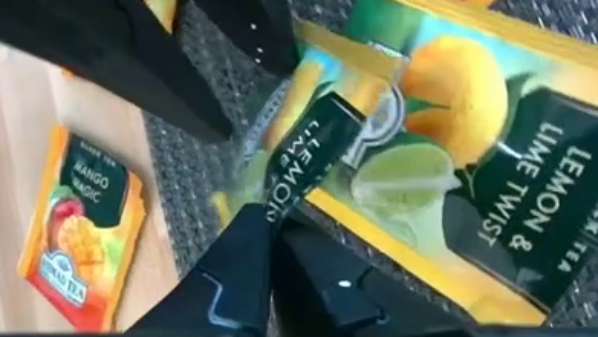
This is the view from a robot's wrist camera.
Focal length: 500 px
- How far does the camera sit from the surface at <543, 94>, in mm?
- Looks like 115 millimeters.
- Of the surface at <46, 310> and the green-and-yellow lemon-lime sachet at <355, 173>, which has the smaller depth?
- That would be the green-and-yellow lemon-lime sachet at <355, 173>.
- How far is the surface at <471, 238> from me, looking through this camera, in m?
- Somewhere near 0.123 meters.
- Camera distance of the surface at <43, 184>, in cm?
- It's 21.3 centimeters away.
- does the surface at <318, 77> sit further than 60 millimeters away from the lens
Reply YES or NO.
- YES
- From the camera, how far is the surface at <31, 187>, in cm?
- 22.2 centimeters, roughly.
